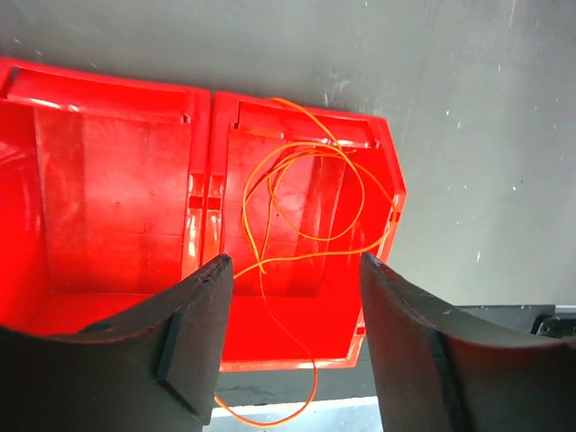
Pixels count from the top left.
Of the spot at (426, 238) and the red bin at (281, 120), the more distant from the viewpoint is the spot at (426, 238).
In this image, the depth of the spot at (224, 152) is roughly 19.6 cm.
Seen from the camera, the spot at (454, 233) lies at a depth of 34.0 cm.
